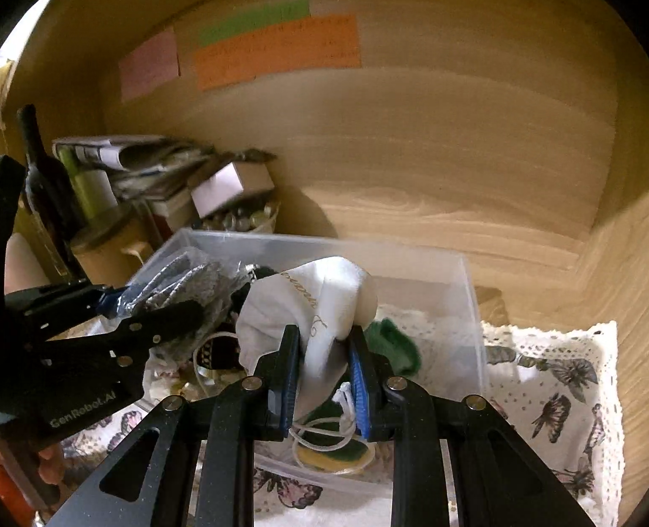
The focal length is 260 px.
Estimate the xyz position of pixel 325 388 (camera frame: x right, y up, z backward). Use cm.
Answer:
(0.0, -5.7, -10.9)

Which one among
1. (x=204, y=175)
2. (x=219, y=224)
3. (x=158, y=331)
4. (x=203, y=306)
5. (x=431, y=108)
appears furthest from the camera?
(x=219, y=224)

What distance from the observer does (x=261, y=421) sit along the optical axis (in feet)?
0.21

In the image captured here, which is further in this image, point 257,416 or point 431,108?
point 431,108

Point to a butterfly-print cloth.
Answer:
(556, 397)

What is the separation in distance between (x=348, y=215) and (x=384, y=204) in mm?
47

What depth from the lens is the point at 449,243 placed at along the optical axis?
0.964 feet

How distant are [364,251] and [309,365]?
0.11 metres

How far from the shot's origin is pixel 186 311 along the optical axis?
12.8cm

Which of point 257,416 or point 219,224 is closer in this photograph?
point 257,416

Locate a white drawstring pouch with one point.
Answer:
(311,304)

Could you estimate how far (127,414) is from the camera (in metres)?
0.15

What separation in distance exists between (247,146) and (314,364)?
11.04 inches

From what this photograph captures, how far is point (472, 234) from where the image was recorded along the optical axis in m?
0.28

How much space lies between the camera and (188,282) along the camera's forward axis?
0.14 metres

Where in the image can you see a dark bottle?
(45, 181)

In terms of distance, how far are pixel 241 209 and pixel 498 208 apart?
291 millimetres

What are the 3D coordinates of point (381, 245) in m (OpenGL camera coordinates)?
(0.042, 0.013, -0.190)

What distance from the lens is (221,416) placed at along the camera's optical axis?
0.194 ft

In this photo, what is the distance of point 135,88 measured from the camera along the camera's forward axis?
10.11 inches

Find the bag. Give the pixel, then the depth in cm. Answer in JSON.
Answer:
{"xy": [180, 278], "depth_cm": 14.0}
